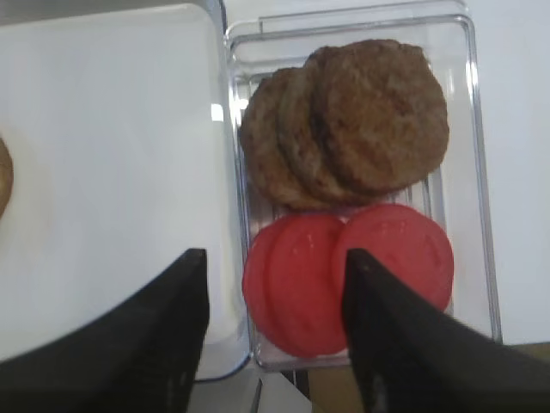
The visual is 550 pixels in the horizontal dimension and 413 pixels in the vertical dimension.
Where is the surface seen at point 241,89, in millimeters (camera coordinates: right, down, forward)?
(-23, -67, 269)

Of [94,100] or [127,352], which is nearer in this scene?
[127,352]

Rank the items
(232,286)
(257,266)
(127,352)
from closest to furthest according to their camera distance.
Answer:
(127,352) → (257,266) → (232,286)

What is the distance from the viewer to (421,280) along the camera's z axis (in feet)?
0.832

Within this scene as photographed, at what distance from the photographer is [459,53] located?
10.14 inches

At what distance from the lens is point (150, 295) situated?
8.8cm

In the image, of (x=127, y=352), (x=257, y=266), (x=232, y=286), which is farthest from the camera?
(x=232, y=286)

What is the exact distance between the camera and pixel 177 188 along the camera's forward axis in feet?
0.905

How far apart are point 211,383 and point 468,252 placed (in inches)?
7.30

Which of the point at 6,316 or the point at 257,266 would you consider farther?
the point at 6,316

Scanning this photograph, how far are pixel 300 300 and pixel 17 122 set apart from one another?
21.9cm

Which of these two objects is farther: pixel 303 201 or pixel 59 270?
pixel 59 270

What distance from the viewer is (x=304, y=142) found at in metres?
0.216

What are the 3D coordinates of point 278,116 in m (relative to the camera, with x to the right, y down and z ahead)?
(0.001, -0.040, 0.220)

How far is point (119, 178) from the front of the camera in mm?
277

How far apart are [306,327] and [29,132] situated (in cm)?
21.8

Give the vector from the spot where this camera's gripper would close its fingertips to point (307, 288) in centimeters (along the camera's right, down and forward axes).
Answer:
(1.7, 2.7, 10.6)

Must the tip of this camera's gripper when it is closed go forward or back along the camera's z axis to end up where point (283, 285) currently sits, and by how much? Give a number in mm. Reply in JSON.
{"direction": "forward", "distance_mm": 96}

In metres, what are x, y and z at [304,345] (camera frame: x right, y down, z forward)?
(0.014, 0.079, 0.220)

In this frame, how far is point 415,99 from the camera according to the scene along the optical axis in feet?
0.789

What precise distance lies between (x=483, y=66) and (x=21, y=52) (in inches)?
11.88

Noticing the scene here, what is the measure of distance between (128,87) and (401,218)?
19.4cm

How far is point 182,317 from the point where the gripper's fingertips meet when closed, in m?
0.036

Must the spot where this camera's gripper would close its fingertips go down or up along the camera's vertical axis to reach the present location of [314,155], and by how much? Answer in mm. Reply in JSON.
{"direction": "up", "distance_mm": 45}

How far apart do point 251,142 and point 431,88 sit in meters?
0.112

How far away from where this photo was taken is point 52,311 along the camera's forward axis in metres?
0.278

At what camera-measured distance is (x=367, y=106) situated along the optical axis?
0.221 m
